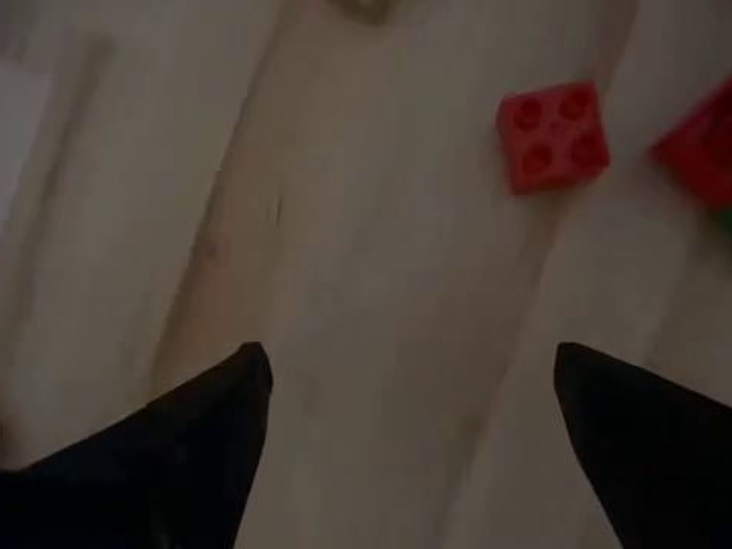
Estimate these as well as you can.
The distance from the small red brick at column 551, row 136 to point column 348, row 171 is 3 inches.
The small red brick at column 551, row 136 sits 7 inches from the camera.
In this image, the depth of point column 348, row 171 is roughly 8 inches.
